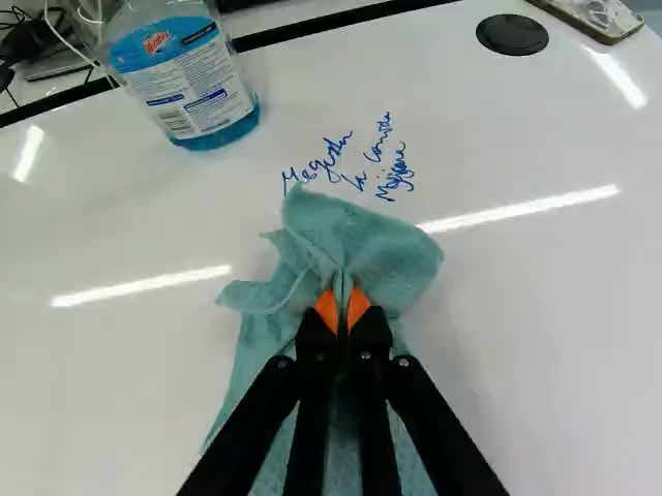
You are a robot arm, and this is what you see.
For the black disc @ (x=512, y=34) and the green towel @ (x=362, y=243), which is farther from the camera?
Looks like the black disc.

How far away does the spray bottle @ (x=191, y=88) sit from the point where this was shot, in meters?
0.229 meters or so.

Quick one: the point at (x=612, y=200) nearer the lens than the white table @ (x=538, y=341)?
no

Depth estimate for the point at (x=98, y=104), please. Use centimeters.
The camera is 34.4 centimeters from the point at (x=98, y=104).

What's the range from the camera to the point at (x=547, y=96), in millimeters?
Looks like 272 millimeters.

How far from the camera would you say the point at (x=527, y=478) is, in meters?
Depth: 0.161 meters.

